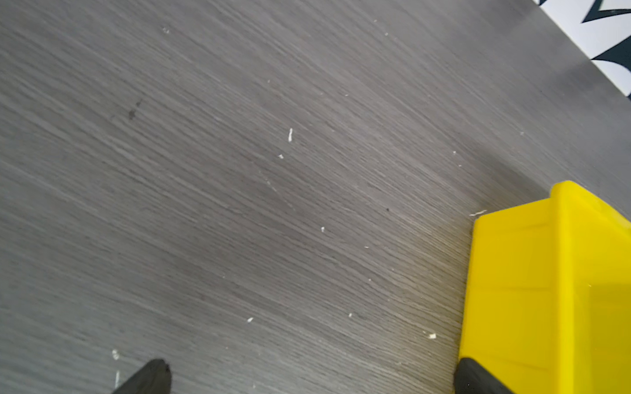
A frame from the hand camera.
Q: What's the camera's distance to the point at (242, 253) (mm)? No need to be exact.
A: 177
Q: What's the camera's distance to the point at (40, 293) (mm)? No need to be exact.
A: 131
Q: What's the camera's distance to the point at (517, 286) (mm)? No need to be exact.
A: 207
Q: What's the camera's distance to the point at (78, 138) (mm)? No need to be exact.
A: 156
Q: What's the camera's distance to the point at (431, 325) (mm)? No need to be exact.
A: 224
Q: What's the camera's distance to the point at (293, 18) (mm)? No need to be exact.
A: 244
